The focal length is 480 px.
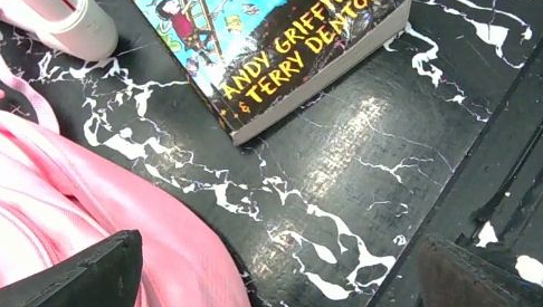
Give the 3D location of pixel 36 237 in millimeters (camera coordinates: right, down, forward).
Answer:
(-101, 36, 208)

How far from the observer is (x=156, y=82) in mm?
325

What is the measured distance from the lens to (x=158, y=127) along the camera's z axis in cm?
31.5

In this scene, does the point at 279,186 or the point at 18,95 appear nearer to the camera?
the point at 279,186

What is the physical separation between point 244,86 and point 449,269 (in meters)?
0.195

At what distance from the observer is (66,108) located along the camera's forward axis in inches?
13.11

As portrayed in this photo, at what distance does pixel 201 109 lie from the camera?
1.025ft

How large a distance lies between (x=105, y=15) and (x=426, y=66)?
20.2 centimetres

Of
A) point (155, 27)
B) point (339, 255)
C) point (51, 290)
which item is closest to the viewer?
point (51, 290)

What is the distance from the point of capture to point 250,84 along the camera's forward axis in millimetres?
290

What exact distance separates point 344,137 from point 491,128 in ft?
0.275

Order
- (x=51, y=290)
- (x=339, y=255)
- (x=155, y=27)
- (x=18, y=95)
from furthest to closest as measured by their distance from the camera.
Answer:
(x=18, y=95) → (x=155, y=27) → (x=339, y=255) → (x=51, y=290)

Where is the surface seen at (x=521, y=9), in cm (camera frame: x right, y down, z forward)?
(15.0, -8.6, 29.0)

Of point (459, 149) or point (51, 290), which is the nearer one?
point (51, 290)

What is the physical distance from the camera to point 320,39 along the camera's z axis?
0.288 metres

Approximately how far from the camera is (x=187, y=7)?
314 millimetres

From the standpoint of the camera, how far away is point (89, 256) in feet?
0.389

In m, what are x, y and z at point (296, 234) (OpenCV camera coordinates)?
(0.015, 0.047, 0.278)

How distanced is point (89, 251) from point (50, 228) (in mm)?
105

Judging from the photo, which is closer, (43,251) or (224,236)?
(43,251)

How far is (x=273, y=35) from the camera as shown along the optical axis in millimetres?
296

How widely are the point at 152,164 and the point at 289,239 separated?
10.1cm

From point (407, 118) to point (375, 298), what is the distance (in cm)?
10.6
